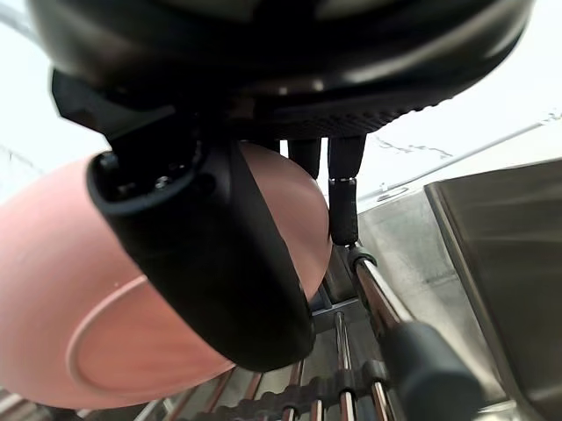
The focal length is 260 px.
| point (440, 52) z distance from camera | 46 millimeters |
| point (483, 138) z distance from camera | 323 millimeters |
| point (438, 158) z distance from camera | 333 millimeters |
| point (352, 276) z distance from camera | 96 millimeters |
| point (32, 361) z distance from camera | 86 millimeters |
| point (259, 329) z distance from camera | 69 millimeters |
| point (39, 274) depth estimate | 77 millimeters |
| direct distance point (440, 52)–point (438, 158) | 335 millimeters |
